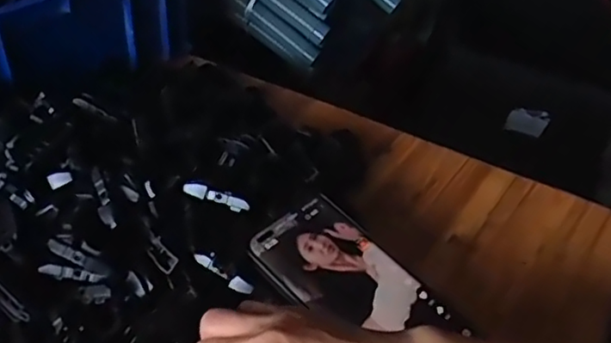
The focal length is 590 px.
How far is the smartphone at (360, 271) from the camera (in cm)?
40.1
